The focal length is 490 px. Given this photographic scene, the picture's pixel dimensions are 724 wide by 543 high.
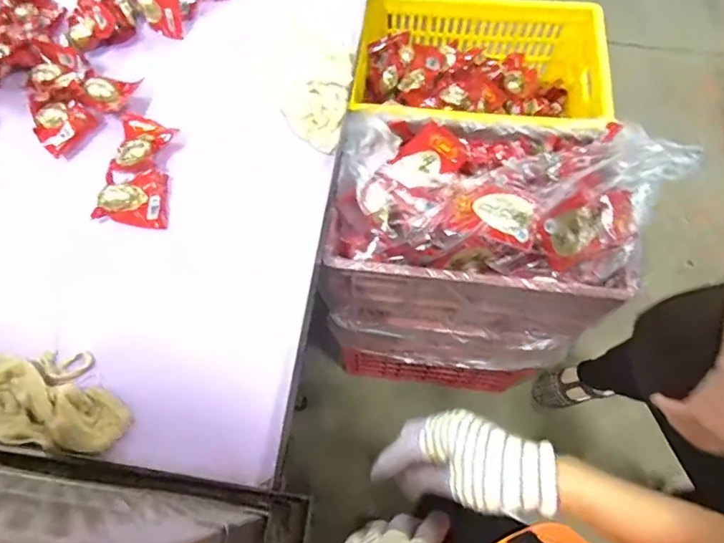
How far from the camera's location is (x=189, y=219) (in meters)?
0.758

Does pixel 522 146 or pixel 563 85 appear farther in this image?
pixel 563 85

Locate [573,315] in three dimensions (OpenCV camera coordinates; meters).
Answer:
(0.365, 0.077, 0.859)

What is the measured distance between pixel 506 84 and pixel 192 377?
33.13 inches

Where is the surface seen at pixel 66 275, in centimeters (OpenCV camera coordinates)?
(-43.4, 0.6, 70.0)

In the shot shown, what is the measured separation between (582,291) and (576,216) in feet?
0.393

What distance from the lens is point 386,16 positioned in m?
1.029

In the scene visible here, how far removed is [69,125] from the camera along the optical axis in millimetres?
799

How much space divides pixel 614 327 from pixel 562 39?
26.15 inches

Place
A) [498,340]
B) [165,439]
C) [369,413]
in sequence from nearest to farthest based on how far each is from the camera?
[165,439]
[498,340]
[369,413]

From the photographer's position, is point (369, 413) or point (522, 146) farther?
point (369, 413)

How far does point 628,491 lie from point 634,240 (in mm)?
483

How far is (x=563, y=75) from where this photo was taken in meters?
1.087

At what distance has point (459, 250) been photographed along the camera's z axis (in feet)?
2.382

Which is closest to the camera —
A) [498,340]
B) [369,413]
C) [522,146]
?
[522,146]

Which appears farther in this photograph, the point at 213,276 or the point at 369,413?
the point at 369,413

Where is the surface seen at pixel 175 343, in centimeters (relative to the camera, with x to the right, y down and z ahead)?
(-28.4, 11.0, 73.2)

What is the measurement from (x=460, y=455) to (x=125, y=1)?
980mm

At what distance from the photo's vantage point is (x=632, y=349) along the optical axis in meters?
0.894

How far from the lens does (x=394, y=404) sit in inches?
56.39

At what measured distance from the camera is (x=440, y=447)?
38.8cm

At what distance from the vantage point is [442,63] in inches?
38.24

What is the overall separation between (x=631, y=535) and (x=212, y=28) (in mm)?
995
